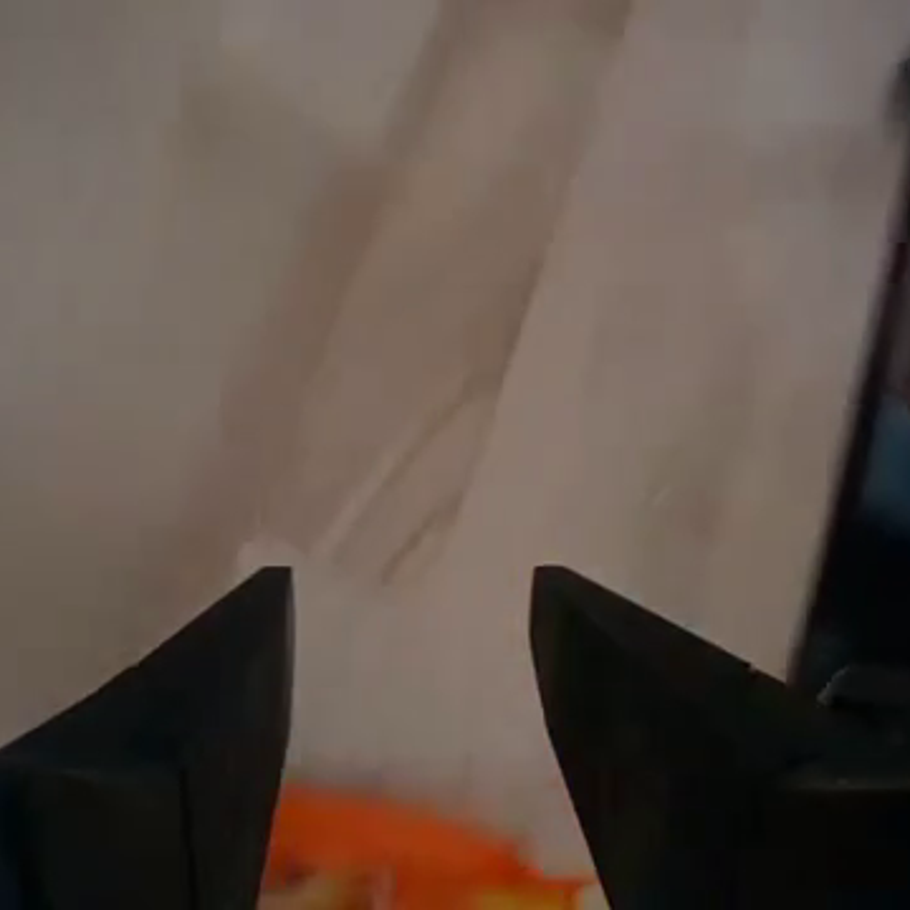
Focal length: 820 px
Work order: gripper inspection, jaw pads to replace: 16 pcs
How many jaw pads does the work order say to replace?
The work order says to replace 16 pcs.
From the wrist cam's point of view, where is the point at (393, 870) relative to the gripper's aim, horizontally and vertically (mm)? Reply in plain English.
Needs 1 mm left and 78 mm down to point at the point at (393, 870).
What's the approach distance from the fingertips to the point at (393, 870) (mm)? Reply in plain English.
Still 29 mm.
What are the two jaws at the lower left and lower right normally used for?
Gripping and picking up objects
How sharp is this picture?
Blurry, with little fine detail
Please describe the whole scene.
Two dark gripper jaws reach in from the lower corners over a pale, beige-grey surface with brownish shadowy streaks. A bright orange item with some yellow shows between them at the bottom edge. A dark object, too unclear to name, runs along the right side.
